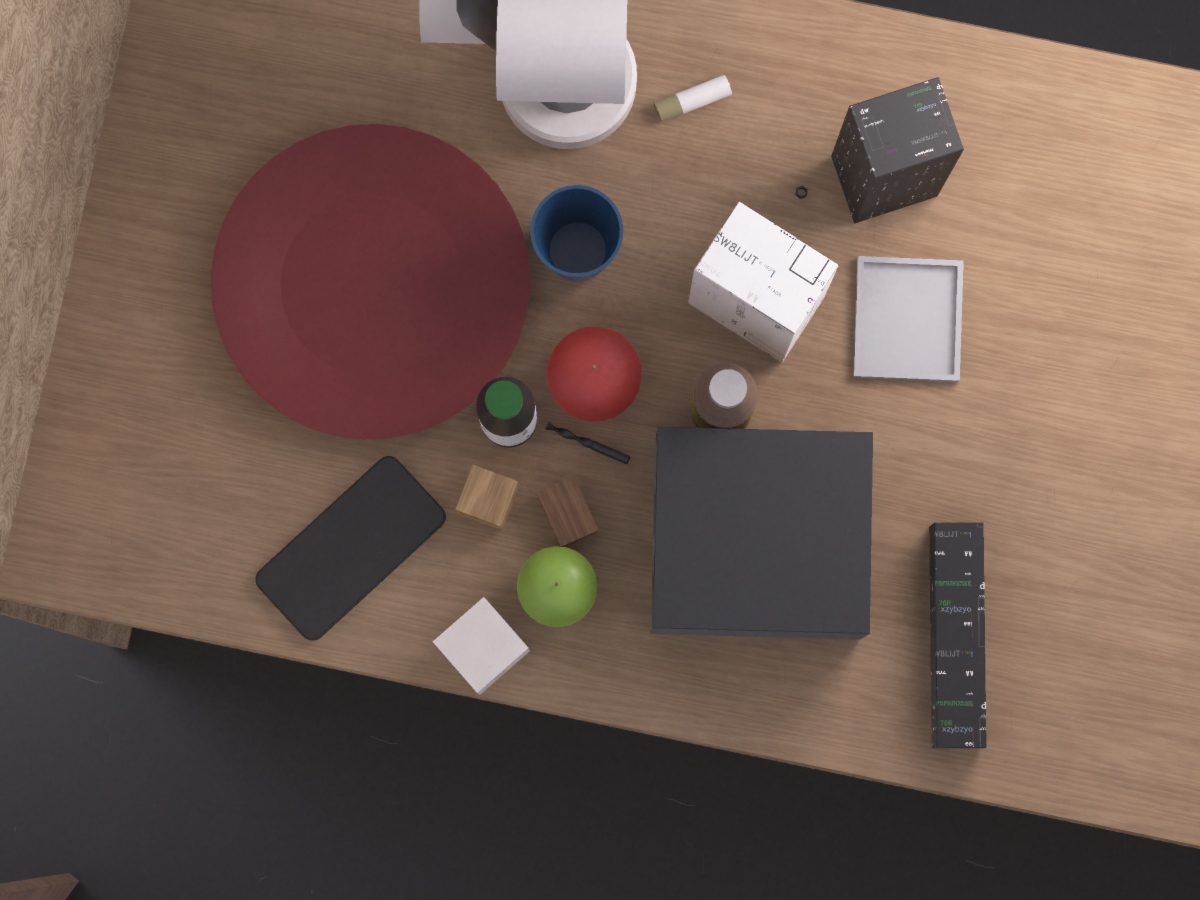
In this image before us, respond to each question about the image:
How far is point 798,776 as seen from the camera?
3.360 meters

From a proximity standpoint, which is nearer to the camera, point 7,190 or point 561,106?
point 7,190

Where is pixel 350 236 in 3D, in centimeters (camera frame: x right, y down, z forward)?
(-21.2, -18.1, 265.7)

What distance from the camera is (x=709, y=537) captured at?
253.7 centimetres

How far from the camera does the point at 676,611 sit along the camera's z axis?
2.531 metres

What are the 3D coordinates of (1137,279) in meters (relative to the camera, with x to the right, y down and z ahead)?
(0.456, -0.145, 2.657)

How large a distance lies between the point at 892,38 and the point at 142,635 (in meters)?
1.159

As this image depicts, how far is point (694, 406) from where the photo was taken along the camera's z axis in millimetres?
2572

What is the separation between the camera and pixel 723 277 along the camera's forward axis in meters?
2.483

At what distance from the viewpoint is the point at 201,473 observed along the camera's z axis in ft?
8.660

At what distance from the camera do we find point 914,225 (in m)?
2.662

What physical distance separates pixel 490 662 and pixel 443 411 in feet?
0.716

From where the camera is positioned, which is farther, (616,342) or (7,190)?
(616,342)

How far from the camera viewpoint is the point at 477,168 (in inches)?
104.10

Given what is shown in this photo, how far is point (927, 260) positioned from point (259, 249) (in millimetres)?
565

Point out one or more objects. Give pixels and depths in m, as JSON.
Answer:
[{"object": "phone", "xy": [350, 548], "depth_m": 2.624}, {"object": "cube", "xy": [481, 646], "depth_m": 2.568}]

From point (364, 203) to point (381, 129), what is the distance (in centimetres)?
6.5

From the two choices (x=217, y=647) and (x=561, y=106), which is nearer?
(x=561, y=106)
